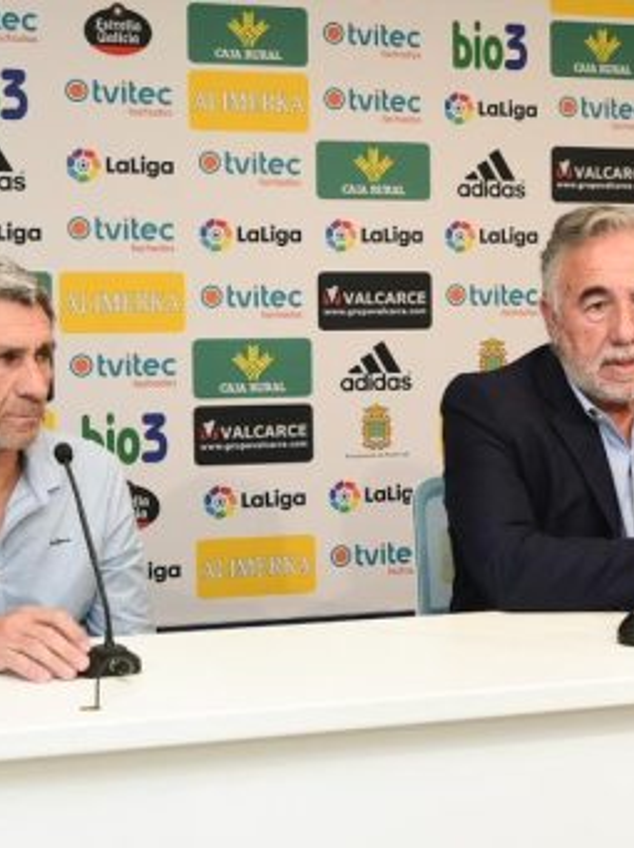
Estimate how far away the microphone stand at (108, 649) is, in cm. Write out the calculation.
Edges: (66, 442), (100, 678)
Real size ≈ 27.2 cm
Apparent size = √((100 - 66)² + (678 - 442)²) = 238 px
Focal length ≈ 1400 px
Depth = focal length × real size / apparent size = 1400 × 27.2 / 238 = 160.0 cm
